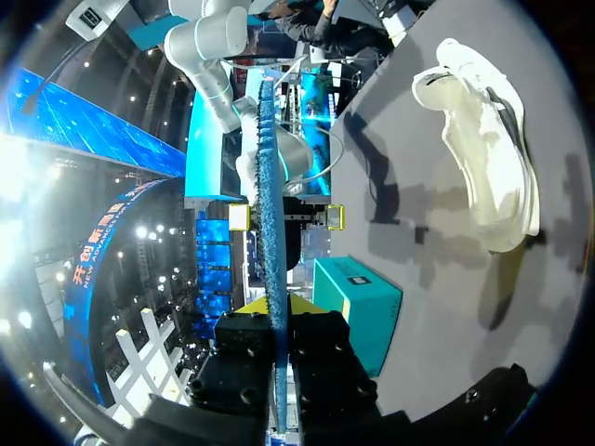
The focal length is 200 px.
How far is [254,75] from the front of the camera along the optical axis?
2.047m

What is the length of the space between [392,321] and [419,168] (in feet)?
1.163

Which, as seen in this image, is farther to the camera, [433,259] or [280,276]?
[433,259]

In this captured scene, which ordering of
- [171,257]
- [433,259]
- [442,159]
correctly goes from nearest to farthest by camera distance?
[442,159]
[433,259]
[171,257]

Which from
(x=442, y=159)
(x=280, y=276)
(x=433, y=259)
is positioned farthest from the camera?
(x=433, y=259)

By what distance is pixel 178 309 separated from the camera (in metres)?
5.361

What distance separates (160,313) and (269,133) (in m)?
6.554

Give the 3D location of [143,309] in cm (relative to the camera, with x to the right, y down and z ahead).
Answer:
(-393.1, 232.9, 375.5)

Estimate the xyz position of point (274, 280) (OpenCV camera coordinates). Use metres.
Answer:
(-0.006, 0.022, 0.074)

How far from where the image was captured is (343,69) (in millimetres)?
2121

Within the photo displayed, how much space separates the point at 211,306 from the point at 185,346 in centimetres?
190.4

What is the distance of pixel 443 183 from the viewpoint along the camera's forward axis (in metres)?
0.267

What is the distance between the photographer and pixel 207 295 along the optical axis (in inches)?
244.40

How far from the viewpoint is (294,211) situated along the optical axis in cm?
27.5

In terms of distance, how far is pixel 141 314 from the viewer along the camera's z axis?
3626mm

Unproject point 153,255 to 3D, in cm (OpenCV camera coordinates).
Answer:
(-393.0, 95.9, 458.0)

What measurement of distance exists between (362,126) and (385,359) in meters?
0.727

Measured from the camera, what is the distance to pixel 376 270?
521 mm

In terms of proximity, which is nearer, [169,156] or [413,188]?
[413,188]

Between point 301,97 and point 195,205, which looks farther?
point 195,205

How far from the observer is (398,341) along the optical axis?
0.365 m

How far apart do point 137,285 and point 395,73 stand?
5.878 metres

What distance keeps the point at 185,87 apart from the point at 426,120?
24.138 feet
